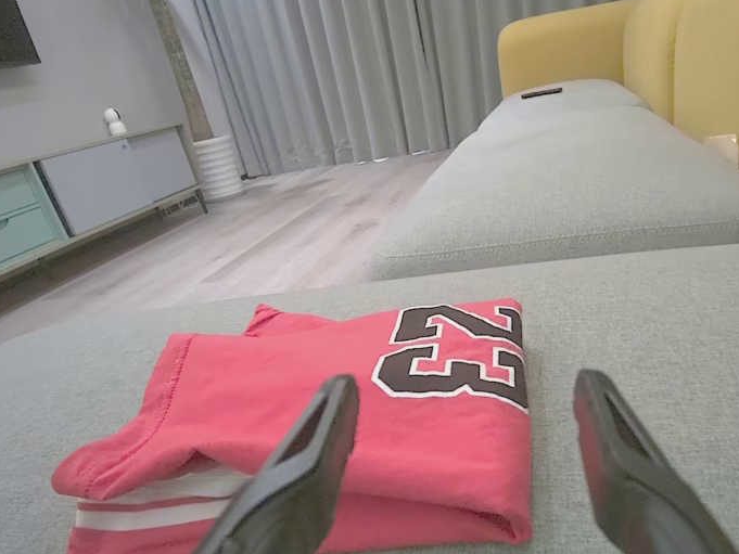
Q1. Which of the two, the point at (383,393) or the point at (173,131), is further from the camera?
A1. The point at (173,131), by depth.

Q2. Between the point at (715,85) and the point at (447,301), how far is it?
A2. I'd say 93.9 centimetres.

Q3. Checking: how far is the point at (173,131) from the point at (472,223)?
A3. 282.7 centimetres

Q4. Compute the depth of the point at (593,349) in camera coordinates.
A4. Somewhere near 29.1 centimetres.

